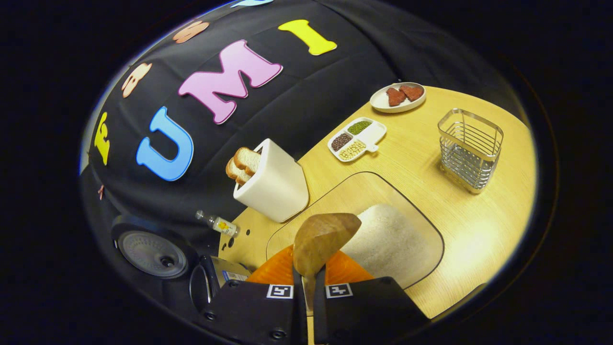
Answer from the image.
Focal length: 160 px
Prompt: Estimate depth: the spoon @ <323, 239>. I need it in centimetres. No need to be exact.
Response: Approximately 8 cm.

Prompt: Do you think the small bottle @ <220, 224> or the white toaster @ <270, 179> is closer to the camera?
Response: The white toaster.

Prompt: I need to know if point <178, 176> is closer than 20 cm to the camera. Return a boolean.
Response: False

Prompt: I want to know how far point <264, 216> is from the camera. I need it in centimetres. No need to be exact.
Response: Approximately 49 cm.

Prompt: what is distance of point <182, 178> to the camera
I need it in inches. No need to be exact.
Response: Approximately 20 in.

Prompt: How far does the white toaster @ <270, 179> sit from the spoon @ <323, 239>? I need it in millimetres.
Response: Approximately 239 mm.

